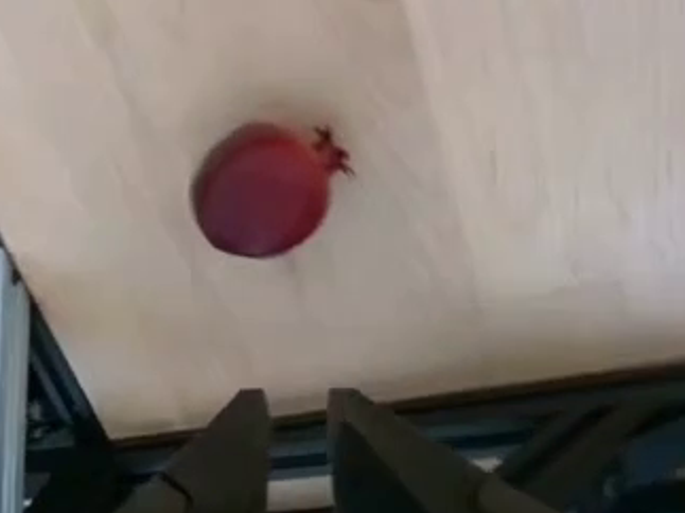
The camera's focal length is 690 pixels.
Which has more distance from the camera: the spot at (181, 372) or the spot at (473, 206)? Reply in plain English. The farther one is the spot at (181, 372).
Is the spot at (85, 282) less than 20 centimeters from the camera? no
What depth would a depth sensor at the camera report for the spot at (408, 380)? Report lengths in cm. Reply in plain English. The depth is 27.8 centimeters.
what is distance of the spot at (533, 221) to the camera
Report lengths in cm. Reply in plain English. Looks like 24.4 centimeters.
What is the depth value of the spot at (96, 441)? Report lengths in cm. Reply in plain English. 31.8 centimeters or so.
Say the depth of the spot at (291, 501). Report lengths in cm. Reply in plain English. The depth is 29.9 centimeters.
